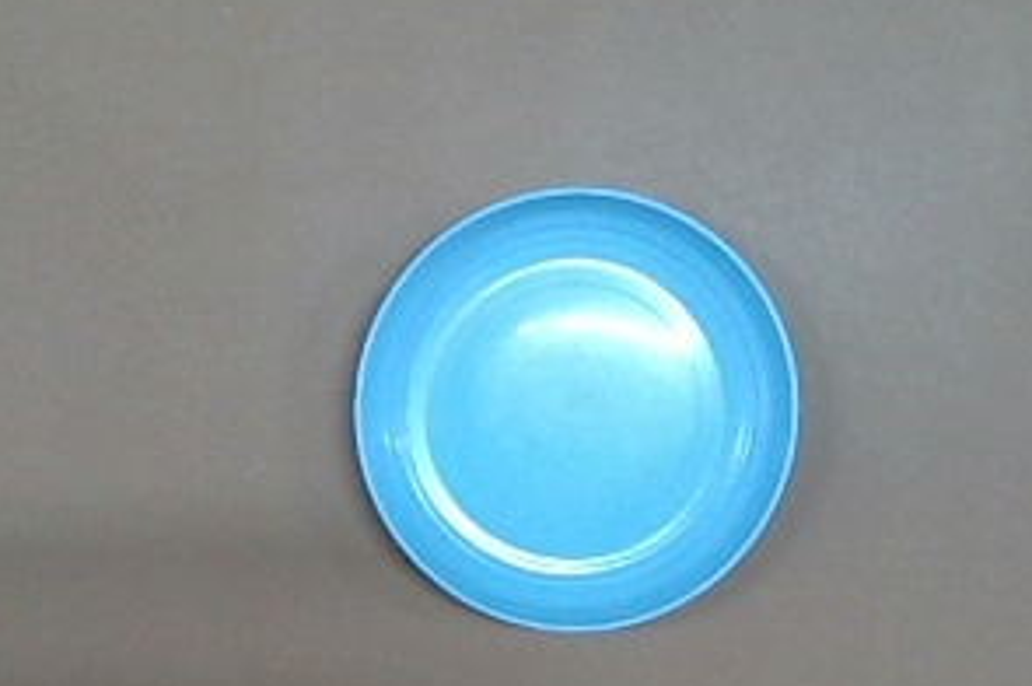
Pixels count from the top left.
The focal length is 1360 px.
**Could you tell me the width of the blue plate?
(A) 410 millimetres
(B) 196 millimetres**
B

